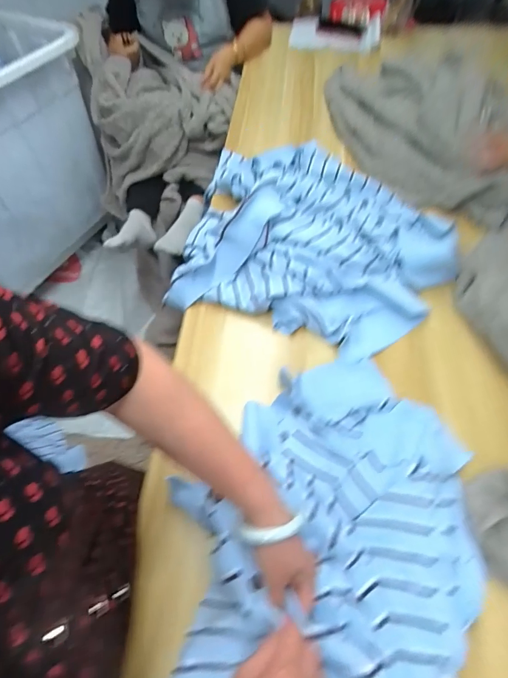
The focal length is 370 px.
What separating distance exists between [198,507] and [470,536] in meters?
0.357

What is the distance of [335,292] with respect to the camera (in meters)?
0.694

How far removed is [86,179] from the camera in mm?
1537

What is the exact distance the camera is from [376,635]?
1.262 ft

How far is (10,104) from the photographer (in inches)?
43.18

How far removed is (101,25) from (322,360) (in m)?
1.483

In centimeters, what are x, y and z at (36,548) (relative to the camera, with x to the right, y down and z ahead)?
(-12.3, 11.8, 21.2)

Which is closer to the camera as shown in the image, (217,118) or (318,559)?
(318,559)

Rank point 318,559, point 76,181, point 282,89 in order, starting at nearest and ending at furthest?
point 318,559, point 282,89, point 76,181

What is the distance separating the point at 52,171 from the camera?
4.692 ft

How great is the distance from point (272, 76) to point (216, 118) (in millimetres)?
256

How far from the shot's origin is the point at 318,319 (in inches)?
26.21

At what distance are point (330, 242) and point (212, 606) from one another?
0.583 meters

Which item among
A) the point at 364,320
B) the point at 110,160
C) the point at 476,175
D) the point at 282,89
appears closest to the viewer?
the point at 364,320

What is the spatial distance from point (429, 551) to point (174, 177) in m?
1.197

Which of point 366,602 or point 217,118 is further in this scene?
point 217,118

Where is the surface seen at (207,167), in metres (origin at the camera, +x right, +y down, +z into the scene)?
(-0.149, -0.548, 1.189)

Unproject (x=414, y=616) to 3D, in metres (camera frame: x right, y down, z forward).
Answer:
(0.180, 0.313, 0.421)

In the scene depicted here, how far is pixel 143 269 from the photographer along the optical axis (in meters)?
1.598

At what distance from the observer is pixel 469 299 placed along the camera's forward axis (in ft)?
2.124

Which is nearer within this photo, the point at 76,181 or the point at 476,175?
the point at 476,175

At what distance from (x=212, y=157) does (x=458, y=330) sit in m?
0.901

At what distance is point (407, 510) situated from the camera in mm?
475
